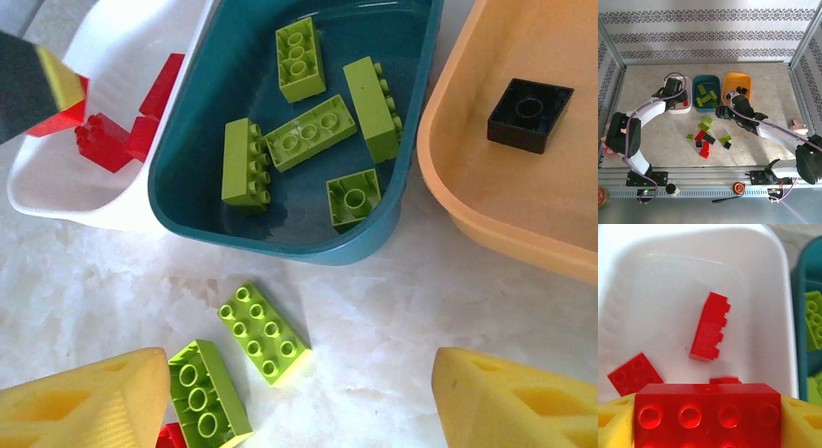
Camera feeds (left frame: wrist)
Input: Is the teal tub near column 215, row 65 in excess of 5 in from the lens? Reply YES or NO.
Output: YES
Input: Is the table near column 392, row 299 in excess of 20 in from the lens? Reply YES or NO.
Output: NO
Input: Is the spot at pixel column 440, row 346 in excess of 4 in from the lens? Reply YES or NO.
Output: YES
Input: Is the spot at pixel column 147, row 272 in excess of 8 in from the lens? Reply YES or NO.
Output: YES
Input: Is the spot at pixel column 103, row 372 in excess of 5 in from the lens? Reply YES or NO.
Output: NO
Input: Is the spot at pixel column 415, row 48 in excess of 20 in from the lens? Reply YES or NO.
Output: NO
